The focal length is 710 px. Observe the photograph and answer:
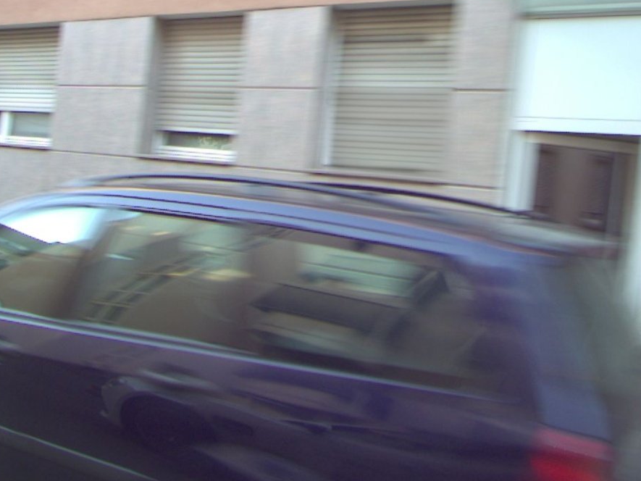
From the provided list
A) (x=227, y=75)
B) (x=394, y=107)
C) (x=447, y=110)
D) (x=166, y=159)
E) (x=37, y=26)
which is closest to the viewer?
(x=447, y=110)

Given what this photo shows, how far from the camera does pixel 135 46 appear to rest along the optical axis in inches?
303

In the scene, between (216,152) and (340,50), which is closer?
(340,50)

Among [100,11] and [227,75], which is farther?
[100,11]

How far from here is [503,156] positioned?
17.5ft

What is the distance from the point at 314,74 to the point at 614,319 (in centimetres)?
469

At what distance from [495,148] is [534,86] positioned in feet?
1.78

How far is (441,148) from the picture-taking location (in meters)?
5.78

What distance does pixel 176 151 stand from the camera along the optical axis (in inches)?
305

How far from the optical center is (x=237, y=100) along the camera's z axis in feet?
23.5

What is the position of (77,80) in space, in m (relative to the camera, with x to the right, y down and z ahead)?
(-2.74, -1.74, 8.22)

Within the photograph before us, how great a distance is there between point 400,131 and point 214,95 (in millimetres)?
2216

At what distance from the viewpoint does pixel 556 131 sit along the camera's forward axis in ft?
17.1

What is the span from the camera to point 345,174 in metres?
6.10

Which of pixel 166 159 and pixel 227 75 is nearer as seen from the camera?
pixel 227 75

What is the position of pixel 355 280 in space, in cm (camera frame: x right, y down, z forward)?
(11, 12, 227)

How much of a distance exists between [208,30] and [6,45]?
3487 millimetres

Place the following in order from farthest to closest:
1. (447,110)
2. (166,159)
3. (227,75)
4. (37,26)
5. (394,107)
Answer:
1. (37,26)
2. (166,159)
3. (227,75)
4. (394,107)
5. (447,110)

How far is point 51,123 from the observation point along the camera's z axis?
903cm

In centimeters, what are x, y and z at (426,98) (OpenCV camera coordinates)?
(90, -115, 593)

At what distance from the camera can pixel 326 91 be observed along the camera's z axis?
642 cm

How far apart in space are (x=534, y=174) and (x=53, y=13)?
6.04 metres

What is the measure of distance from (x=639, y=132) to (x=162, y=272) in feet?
11.9
